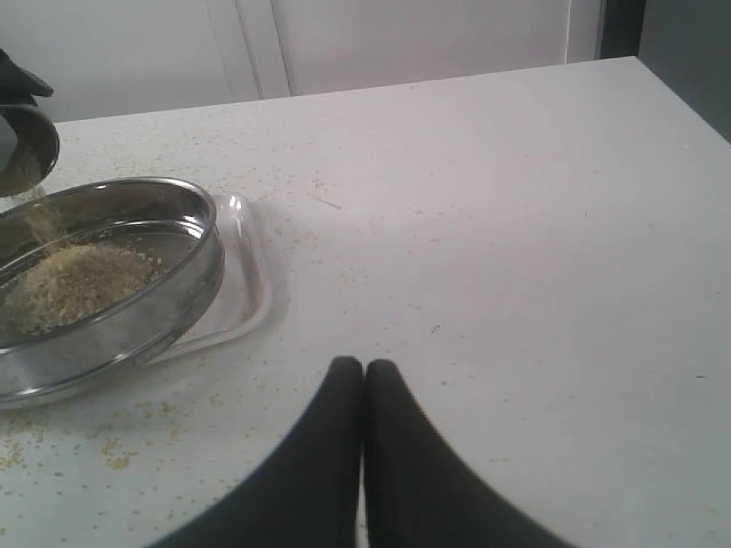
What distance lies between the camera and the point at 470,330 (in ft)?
1.151

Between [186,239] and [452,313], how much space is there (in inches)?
8.90

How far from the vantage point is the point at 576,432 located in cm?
28.7

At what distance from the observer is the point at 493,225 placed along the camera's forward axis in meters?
0.434

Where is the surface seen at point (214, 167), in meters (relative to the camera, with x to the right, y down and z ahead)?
(-0.153, -0.087, 0.578)

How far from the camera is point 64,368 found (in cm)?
31.8

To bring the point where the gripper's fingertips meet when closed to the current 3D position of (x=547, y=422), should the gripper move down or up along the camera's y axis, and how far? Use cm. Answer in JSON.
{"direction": "down", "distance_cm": 5.7}

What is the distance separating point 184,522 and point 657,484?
22.4 centimetres

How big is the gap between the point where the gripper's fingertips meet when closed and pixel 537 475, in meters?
0.188

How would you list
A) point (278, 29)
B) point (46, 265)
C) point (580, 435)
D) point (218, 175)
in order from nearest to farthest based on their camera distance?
point (580, 435), point (46, 265), point (218, 175), point (278, 29)

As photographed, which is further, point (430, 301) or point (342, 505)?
point (430, 301)

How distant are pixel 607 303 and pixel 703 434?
0.097 meters

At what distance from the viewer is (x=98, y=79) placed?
1.024m

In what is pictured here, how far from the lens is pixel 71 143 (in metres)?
0.681

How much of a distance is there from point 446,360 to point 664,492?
0.125 metres

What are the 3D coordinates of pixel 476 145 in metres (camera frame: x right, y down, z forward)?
(0.108, -0.101, 0.537)

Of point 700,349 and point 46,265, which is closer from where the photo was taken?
point 700,349

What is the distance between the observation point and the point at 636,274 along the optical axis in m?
0.371

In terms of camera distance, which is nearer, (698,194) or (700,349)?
(700,349)

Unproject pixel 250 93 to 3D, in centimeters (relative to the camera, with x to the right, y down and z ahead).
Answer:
(-20.9, -29.4, 104.6)

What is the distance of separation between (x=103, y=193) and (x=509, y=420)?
13.41 inches

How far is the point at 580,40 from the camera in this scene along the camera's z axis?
1.016 metres

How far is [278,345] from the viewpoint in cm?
36.2

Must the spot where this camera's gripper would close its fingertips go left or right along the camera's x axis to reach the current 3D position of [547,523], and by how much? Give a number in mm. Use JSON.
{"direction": "right", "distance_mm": 83}

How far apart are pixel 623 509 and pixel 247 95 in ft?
3.123

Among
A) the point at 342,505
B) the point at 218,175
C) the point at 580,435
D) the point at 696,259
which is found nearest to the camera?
the point at 342,505

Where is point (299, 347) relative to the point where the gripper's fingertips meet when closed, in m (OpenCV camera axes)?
(-0.040, 0.029, 0.238)
